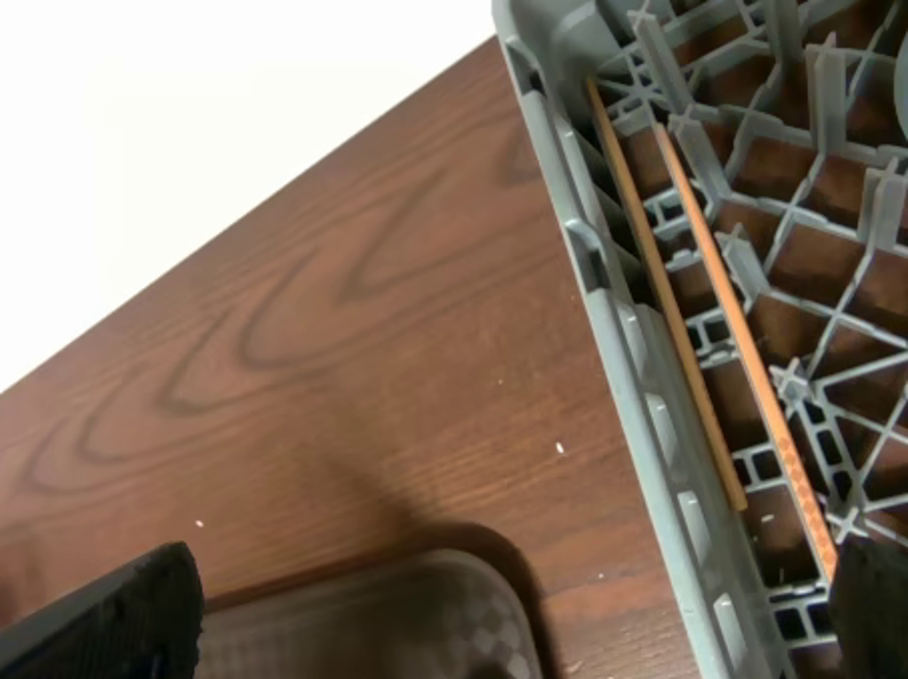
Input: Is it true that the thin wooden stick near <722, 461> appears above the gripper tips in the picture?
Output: Yes.
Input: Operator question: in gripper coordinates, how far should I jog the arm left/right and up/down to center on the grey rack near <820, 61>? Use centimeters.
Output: Right: 11.6 cm, up: 7.2 cm.
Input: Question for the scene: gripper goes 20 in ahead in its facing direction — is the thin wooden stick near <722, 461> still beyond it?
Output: No.
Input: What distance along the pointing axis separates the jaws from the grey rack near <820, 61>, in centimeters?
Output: About 19.0 cm.
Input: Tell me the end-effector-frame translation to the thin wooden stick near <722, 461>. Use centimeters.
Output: Right: 10.0 cm, down: 9.5 cm, forward: 17.9 cm.
